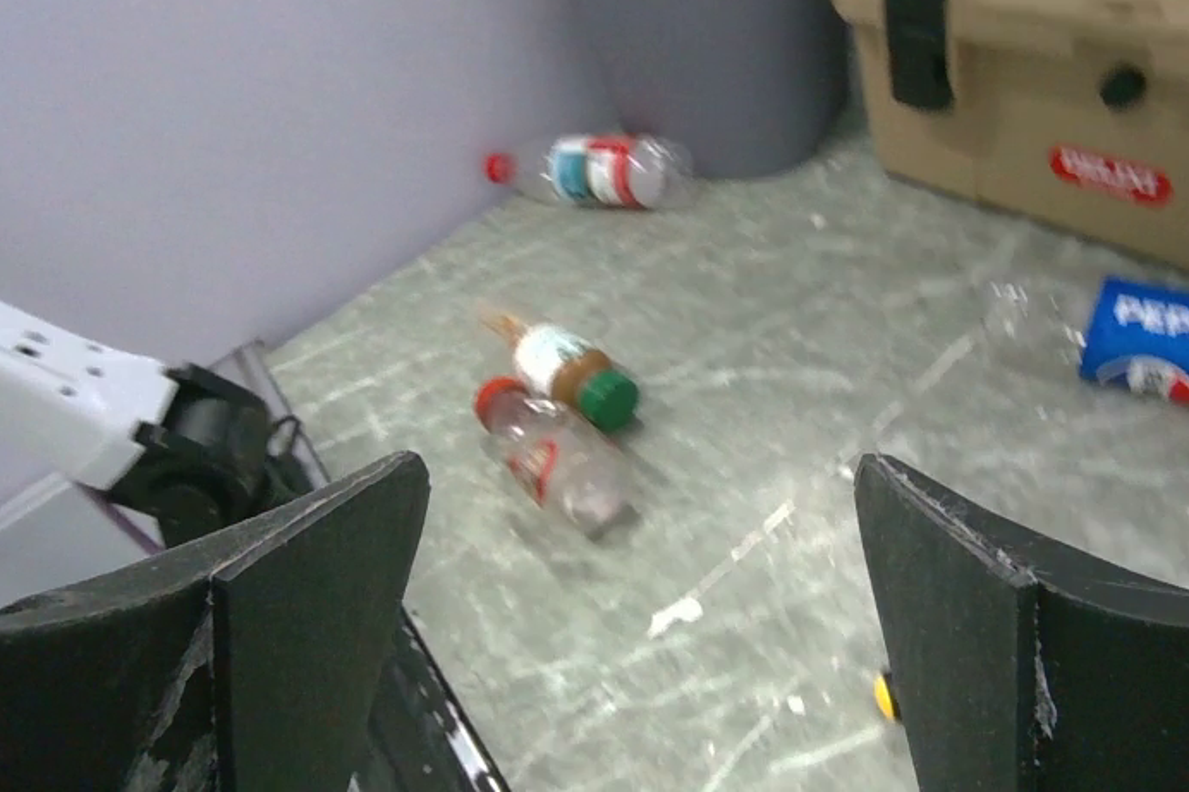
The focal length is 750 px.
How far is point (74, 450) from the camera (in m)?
0.396
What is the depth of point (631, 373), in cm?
56.4
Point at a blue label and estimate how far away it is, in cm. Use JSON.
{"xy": [1169, 337], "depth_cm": 39.8}
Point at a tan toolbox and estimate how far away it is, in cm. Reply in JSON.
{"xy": [1145, 103], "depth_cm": 42.5}
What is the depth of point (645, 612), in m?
0.426
